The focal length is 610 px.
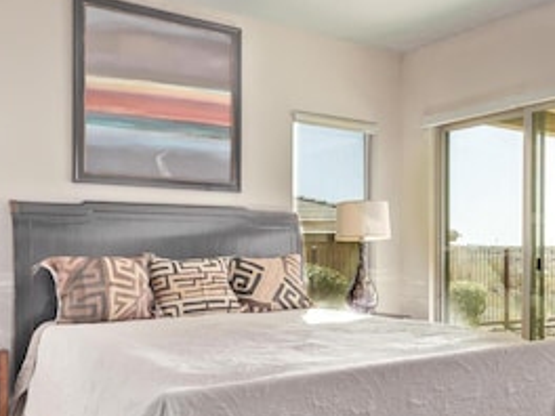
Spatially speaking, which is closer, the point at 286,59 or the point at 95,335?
the point at 95,335

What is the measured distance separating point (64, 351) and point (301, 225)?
7.52 feet

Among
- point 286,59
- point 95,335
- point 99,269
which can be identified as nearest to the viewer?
point 95,335

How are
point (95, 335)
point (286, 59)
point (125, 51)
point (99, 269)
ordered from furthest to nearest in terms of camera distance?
point (286, 59) → point (125, 51) → point (99, 269) → point (95, 335)

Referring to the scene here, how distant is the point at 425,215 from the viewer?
16.6 feet

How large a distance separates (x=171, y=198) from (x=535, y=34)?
2663 millimetres

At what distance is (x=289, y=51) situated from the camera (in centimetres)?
467

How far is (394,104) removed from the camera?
5.26 metres

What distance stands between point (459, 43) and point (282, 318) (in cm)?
276

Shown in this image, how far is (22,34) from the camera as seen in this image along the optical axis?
3.61m

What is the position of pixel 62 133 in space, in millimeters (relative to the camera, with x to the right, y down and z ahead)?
(-1271, -427, 3702)

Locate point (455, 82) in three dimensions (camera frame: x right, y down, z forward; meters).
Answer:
(1.37, -0.94, 4.80)

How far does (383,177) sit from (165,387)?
3.69 m

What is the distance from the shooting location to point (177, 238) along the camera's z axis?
3936mm

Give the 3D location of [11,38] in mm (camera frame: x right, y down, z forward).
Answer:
(-1495, -938, 3577)

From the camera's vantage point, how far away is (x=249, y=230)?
4.21 metres

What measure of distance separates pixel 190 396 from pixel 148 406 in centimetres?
12

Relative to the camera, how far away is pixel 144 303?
10.9 ft

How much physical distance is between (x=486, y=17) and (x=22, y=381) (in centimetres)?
382

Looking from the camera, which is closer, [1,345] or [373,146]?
[1,345]

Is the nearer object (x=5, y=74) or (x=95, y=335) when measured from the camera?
(x=95, y=335)

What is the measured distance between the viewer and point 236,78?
4.36 m

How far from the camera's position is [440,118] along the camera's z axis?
15.9 feet
